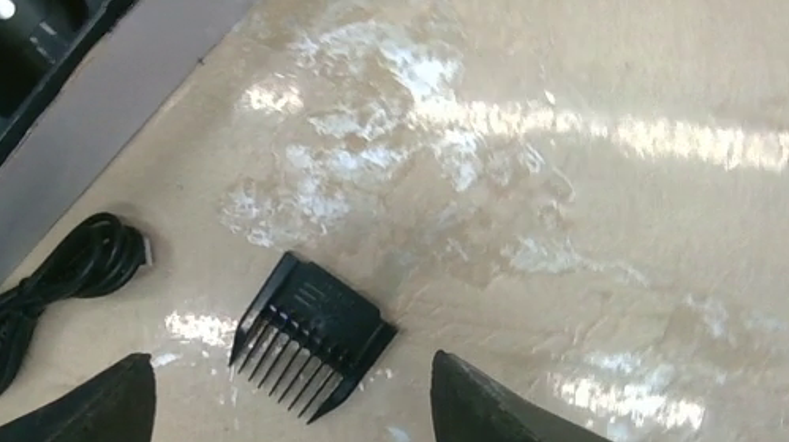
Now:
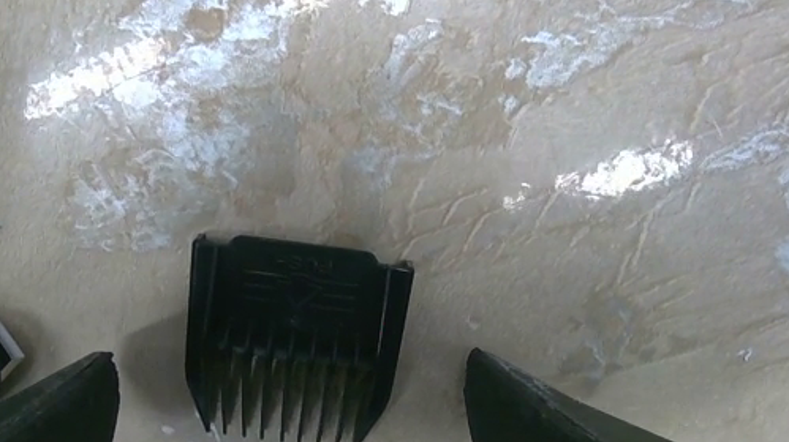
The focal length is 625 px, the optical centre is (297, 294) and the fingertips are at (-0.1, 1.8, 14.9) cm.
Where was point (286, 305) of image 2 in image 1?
[317, 313]
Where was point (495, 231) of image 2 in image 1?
[455, 335]
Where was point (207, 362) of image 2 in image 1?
[253, 325]
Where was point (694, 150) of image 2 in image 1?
[585, 347]
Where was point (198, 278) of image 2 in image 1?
[276, 273]
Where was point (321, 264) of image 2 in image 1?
[346, 300]
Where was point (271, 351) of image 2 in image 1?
[293, 336]
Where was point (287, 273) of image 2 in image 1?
[327, 295]
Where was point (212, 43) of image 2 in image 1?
[353, 154]
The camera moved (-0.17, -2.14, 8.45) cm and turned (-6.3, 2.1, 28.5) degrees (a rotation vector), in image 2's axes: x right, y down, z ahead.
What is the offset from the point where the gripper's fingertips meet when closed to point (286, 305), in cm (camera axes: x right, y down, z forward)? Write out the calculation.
Match in image 1: (317, 313)
Lens distortion: small
Corrected for the turn = (317, 313) rotated by (6.3, -2.1, -28.5) degrees = (285, 241)
Shift in y = 241 - 305 = -64 px
Pixels from centre = 241 - 294 = -53 px
Depth = (focal length * move down - pixels from centre * move ahead) / shift = (625 * (-2.14) - (-53) * 8.45) / (-64) = (-1337.5 - (-447.85)) / (-64) = -889.65 / (-64) = 13.9 cm
Right of the camera = (x - centre x) * depth / focal length = (286 - 297) * 13.9 / 625 = -0.2 cm
Down from the camera = (y - centre y) * depth / focal length = (305 - 294) * 13.9 / 625 = 0.2 cm
Offset = (right, down, depth) - fingertips = (-0.2, 0.2, 13.9) - (-0.1, 1.8, 14.9) = (-0.1, -1.6, -1.0) cm
Would the fingertips close on that exact spot? maybe
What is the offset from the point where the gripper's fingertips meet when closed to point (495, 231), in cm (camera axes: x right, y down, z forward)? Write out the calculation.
Match in image 1: (455, 335)
Lens distortion: small
Corrected for the turn = (455, 335) rotated by (6.3, -2.1, -28.5) degrees = (416, 194)
Shift in x = 416 - 495 = -79 px
Pixels from centre = 416 - 297 = 119 px
Depth = (focal length * move right - pixels from centre * move ahead) / shift = (625 * (-0.17) - 119 * 8.45) / (-79) = (-106.25 - 1005.55) / (-79) = -1111.8 / (-79) = 14.1 cm
Right of the camera = (x - centre x) * depth / focal length = (495 - 297) * 14.1 / 625 = 4.5 cm
Down from the camera = (y - centre y) * depth / focal length = (231 - 294) * 14.1 / 625 = -1.4 cm
Offset = (right, down, depth) - fingertips = (4.5, -1.4, 14.1) - (-0.1, 1.8, 14.9) = (4.6, -3.2, -0.8) cm
Would the fingertips close on that exact spot? no
